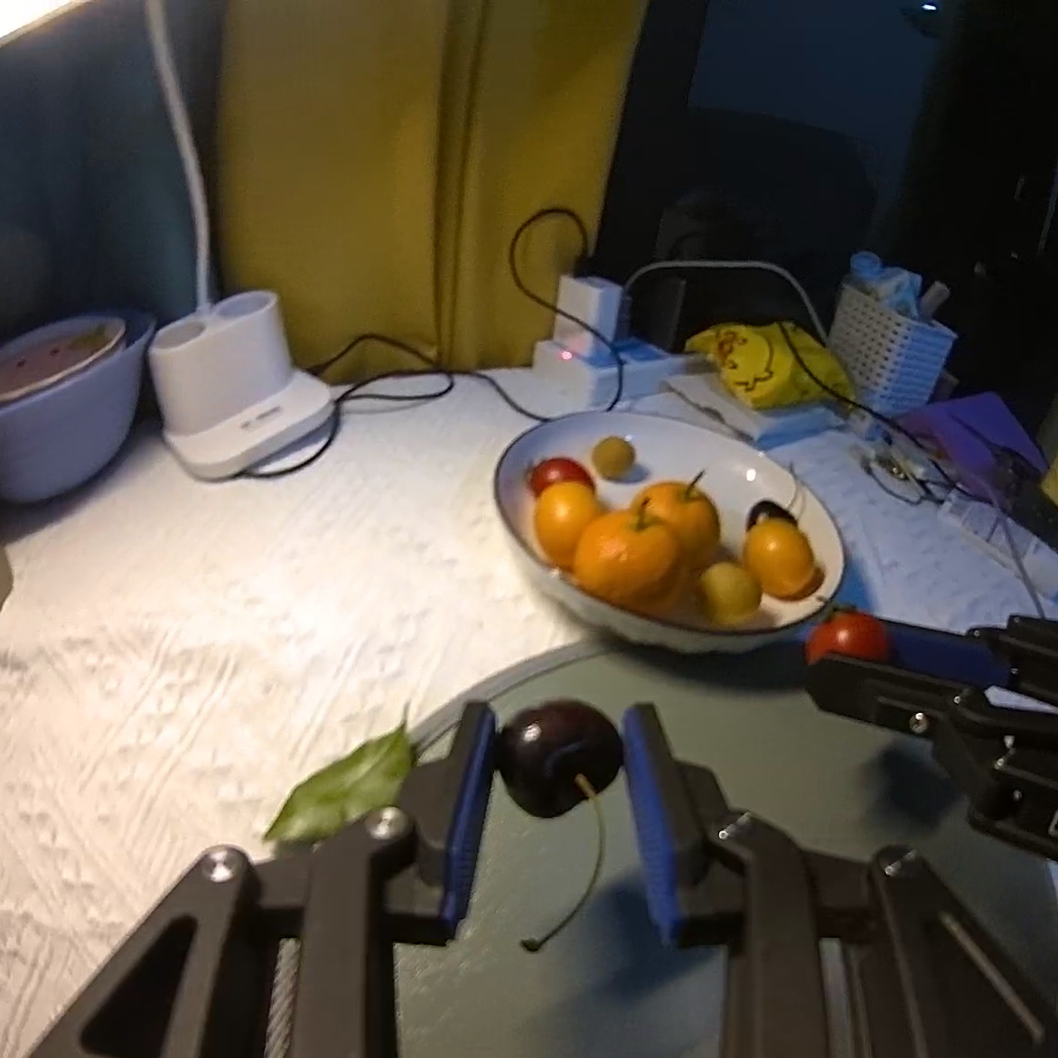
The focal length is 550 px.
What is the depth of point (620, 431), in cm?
31.6
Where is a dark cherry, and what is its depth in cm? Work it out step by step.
Pixel: (559, 754)
Edge pixels: (504, 786), (610, 720)
Size in the image = sqrt((610 - 504)**2 + (786 - 720)**2) = 125 px
Real size ~ 2.8 cm
Depth = focal length * real size / size in the image = 550 * 2.8 / 125 = 12.3 cm
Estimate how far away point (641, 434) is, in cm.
31.9
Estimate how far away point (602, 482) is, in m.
0.302
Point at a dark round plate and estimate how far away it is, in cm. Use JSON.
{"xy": [658, 1025], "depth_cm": 12.0}
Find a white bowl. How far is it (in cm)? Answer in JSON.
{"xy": [820, 534], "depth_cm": 26.5}
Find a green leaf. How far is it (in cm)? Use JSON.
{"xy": [346, 786], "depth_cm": 16.1}
